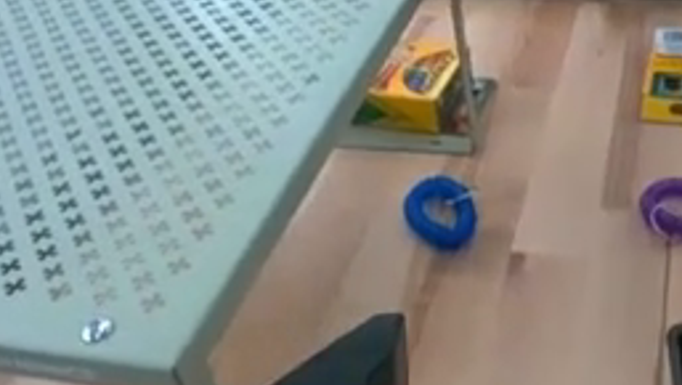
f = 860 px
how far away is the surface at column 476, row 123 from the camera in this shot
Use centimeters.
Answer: 56.6 cm
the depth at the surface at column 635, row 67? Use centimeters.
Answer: 60.9 cm
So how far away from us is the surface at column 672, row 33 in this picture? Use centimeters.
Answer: 62.5 cm
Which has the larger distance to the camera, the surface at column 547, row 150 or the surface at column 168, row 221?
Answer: The surface at column 547, row 150
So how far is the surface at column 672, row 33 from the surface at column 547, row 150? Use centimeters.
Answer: 16.8 cm
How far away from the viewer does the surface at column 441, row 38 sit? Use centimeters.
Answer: 68.6 cm
